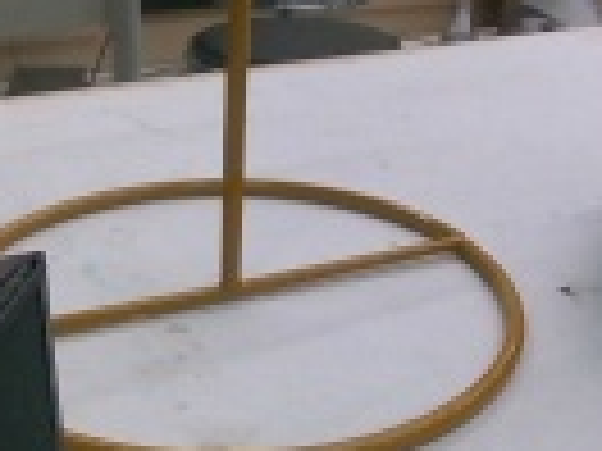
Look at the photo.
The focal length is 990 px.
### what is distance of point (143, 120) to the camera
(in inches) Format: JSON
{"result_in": 17.3}

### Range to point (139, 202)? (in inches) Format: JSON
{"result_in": 13.5}

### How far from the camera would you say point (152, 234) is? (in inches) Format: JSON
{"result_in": 12.6}

